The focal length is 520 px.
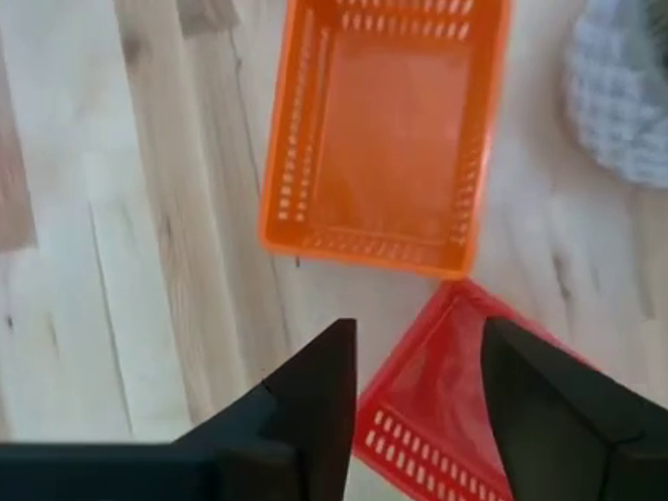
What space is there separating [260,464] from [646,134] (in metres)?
0.24

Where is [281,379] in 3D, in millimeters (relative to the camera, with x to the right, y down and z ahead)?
(-7, 19, 76)

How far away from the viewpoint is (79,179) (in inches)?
14.65

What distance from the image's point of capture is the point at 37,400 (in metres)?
0.38

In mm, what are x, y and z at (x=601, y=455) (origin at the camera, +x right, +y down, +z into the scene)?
(32, 24, 59)

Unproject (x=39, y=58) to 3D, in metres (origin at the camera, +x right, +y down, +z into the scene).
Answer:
(-0.207, -0.135, 0.376)

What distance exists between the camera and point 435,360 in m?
0.33

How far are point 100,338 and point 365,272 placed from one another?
19.3 centimetres

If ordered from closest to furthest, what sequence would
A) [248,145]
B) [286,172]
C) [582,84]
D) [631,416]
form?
[631,416]
[582,84]
[286,172]
[248,145]

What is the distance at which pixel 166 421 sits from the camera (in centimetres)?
36.4

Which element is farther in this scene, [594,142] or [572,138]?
[572,138]

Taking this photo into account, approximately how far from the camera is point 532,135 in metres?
0.32

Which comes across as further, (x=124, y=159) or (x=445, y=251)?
(x=124, y=159)

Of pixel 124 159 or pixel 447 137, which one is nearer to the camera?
pixel 447 137

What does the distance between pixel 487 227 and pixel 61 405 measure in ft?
1.05

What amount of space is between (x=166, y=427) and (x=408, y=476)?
0.17 m

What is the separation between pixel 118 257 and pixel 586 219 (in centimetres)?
31.3

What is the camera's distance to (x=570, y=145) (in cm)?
31.5

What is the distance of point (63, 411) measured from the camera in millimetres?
377

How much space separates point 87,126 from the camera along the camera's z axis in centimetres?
37.1

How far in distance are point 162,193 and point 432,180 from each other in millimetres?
183

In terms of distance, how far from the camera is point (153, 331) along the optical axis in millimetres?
365

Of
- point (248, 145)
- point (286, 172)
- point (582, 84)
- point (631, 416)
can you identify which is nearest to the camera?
point (631, 416)
